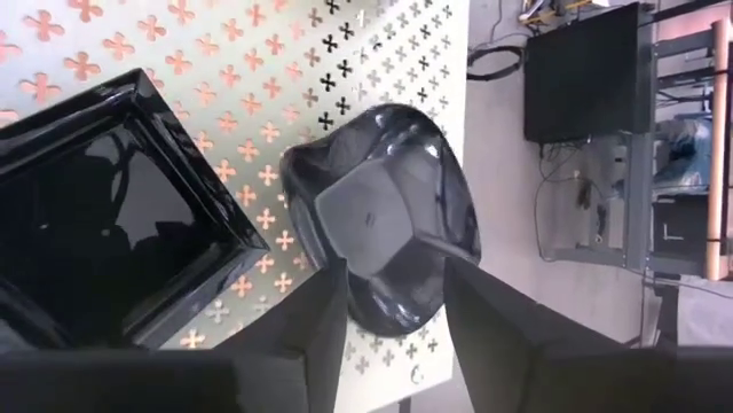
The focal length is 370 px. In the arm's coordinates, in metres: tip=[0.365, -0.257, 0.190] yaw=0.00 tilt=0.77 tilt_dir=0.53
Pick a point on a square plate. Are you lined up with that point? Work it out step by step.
Square plate: pixel (109, 212)
Going straight down, the gripper lands at: (354, 263)
Error right in the image ≈ -0.067 m
Error up in the image ≈ 0.018 m
Image right, in the arm's axes = (cos(yaw), sin(yaw)) = (cos(0.00), sin(0.00)) = (1.000, 0.000)
Image up, in the arm's axes = (-sin(yaw), cos(yaw)) = (0.000, 1.000)
Move = error right · image right + error up · image up = -0.067 · (1.000, 0.000) + 0.018 · (0.000, 1.000) = (-0.067, 0.018) m
Target = tip + move = (0.365, -0.257) + (-0.067, 0.018) = (0.298, -0.239) m
Distance to move = √((-0.067)² + 0.018²) = 0.069 m
Lined up (within 0.02 m)? 0.069 ≥ 0.02, so no
